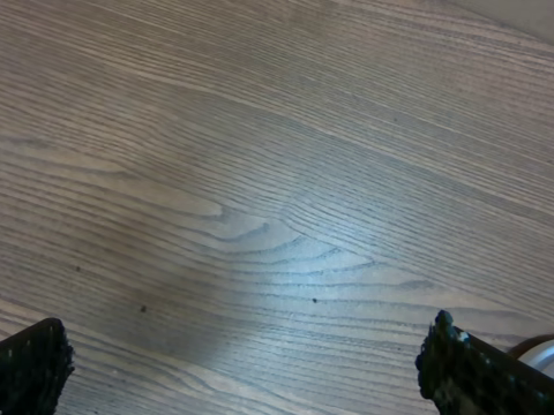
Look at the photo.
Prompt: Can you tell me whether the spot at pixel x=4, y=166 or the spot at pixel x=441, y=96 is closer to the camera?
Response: The spot at pixel x=4, y=166

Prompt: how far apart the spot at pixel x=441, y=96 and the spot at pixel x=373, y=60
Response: 7.0 cm

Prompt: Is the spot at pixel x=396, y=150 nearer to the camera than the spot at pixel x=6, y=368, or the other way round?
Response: The spot at pixel x=6, y=368

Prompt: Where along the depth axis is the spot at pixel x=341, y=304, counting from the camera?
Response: 30.7 cm

